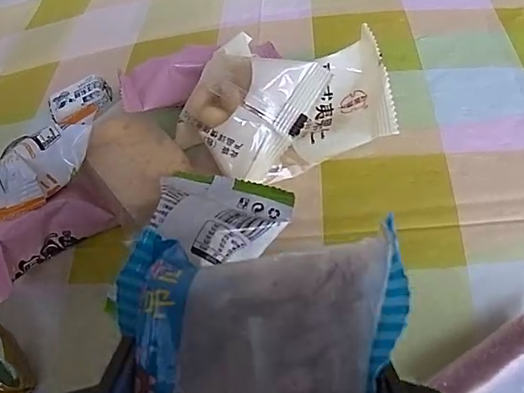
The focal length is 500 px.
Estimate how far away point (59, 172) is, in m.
0.214
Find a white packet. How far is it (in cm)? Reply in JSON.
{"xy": [293, 105], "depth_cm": 18.9}
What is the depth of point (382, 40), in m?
0.255
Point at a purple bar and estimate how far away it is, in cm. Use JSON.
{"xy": [485, 364], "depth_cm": 15.0}
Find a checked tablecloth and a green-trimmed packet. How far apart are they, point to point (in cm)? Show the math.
Checked tablecloth: at (495, 18), depth: about 24.8 cm
Green-trimmed packet: at (229, 219), depth: about 17.6 cm
Gap across the image: about 19.4 cm
Depth gap = 24.8 - 17.6 = 7.2 cm
Straight-line distance = sqrt(gap across the image^2 + depth gap^2) = sqrt(19.4^2 + 7.2^2) = 20.7 cm
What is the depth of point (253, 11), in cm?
29.1
